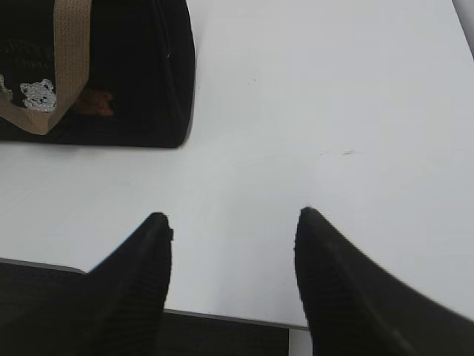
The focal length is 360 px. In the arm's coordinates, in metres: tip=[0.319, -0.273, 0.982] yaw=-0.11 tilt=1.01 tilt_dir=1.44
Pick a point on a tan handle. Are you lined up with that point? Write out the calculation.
Tan handle: at (71, 12)
Where the gripper would land if lowered straight down: (226, 339)
Error right in the image ≈ -0.114 m
Error up in the image ≈ 0.197 m
Image right, in the arm's axes = (cos(yaw), sin(yaw)) = (cos(-0.11), sin(-0.11)) = (0.994, -0.110)
Image up, in the arm's axes = (-sin(yaw), cos(yaw)) = (0.110, 0.994)
Move = error right × image right + error up × image up = -0.114 × (0.994, -0.110) + 0.197 × (0.110, 0.994) = (-0.092, 0.208) m
New position = tip + move = (0.319, -0.273) + (-0.092, 0.208) = (0.227, -0.065) m
Distance to move = √((-0.092)² + 0.208²) = 0.227 m
Lined up (within 0.02 m)? 0.227 ≥ 0.02, so no
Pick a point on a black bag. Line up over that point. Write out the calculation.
Black bag: at (134, 101)
Where the gripper would land if lowered straight down: (226, 339)
Error right in the image ≈ -0.085 m
Error up in the image ≈ 0.190 m
Image right, in the arm's axes = (cos(yaw), sin(yaw)) = (cos(-0.11), sin(-0.11)) = (0.994, -0.110)
Image up, in the arm's axes = (-sin(yaw), cos(yaw)) = (0.110, 0.994)
Move = error right × image right + error up × image up = -0.085 × (0.994, -0.110) + 0.190 × (0.110, 0.994) = (-0.064, 0.198) m
New position = tip + move = (0.319, -0.273) + (-0.064, 0.198) = (0.255, -0.075) m
Distance to move = √((-0.064)² + 0.198²) = 0.208 m
Lined up before the move (within 0.02 m)? 0.208 ≥ 0.02, so no
